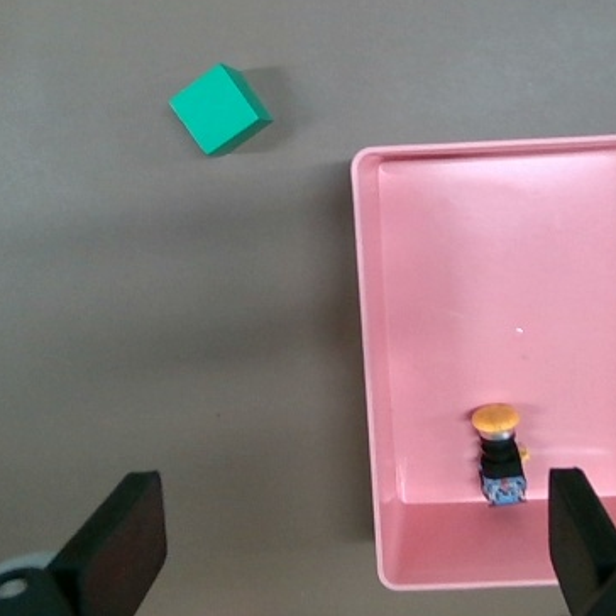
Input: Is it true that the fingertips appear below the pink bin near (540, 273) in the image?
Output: yes
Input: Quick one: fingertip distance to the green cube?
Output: around 37.4 cm
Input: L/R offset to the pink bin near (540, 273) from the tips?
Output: right: 13.0 cm
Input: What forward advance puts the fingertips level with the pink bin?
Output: around 37.4 cm
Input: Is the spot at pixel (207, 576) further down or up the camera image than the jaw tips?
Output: down
